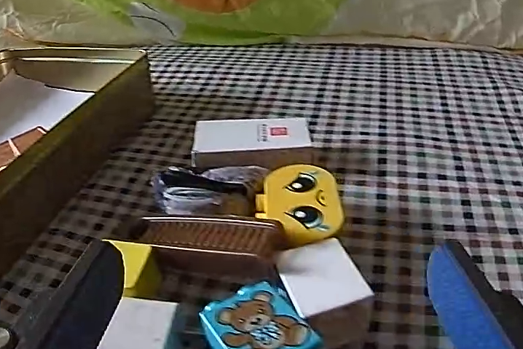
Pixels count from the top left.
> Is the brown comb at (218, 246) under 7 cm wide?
yes
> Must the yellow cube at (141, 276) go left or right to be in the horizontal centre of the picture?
right
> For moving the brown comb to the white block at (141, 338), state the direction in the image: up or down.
down
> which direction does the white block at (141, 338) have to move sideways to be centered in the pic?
right
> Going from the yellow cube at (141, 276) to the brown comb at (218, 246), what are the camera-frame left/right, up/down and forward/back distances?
3.6 cm right, 1.5 cm up, 0.4 cm forward
